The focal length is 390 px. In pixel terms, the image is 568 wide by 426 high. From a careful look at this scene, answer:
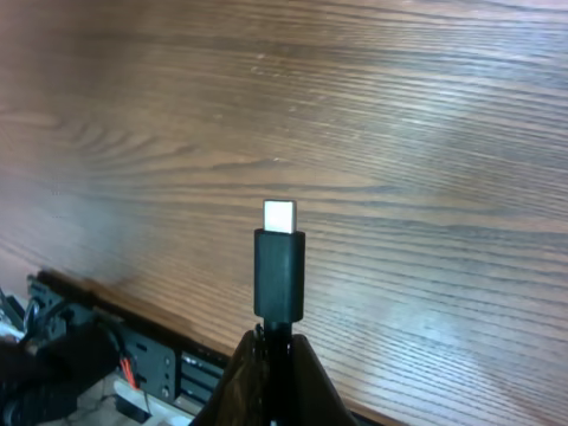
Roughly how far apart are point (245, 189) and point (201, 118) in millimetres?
73

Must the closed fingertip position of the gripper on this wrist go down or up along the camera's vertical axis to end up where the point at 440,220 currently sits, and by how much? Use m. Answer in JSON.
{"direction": "up", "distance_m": 0.029}

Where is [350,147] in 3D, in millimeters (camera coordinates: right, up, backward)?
(50, 49, -284)

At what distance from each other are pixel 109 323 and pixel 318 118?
314mm

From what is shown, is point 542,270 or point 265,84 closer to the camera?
point 542,270

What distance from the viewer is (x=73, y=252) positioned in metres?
0.46

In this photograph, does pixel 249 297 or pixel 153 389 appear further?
pixel 153 389

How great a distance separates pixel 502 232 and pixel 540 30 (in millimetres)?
124

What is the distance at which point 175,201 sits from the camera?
1.220 feet

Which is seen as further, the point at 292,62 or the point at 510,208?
the point at 292,62

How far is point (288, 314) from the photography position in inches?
3.43

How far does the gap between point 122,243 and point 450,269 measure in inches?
13.00

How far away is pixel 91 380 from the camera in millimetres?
372

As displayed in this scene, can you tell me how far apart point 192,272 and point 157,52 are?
20.8 centimetres

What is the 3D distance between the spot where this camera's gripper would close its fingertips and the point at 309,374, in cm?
2.6

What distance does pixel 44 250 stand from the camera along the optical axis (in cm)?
49.1

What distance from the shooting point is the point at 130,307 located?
1.446ft

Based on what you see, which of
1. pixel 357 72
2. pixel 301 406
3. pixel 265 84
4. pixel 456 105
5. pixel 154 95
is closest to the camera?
pixel 301 406

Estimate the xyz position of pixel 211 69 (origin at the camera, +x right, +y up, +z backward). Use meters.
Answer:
(-0.061, 0.120, -0.320)

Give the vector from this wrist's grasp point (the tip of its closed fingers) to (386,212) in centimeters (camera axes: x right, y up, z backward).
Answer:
(7.6, 3.5, -18.9)

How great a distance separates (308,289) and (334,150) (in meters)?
0.12

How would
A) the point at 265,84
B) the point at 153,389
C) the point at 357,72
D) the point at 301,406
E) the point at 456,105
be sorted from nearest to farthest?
the point at 301,406
the point at 456,105
the point at 357,72
the point at 265,84
the point at 153,389

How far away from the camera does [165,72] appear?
0.34m

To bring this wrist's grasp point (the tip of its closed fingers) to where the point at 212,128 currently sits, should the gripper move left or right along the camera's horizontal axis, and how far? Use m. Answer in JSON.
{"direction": "left", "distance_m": 0.062}

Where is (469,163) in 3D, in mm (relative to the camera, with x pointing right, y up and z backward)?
(123, 33, -253)

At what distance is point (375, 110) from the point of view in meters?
0.27

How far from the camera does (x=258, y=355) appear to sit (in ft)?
0.26
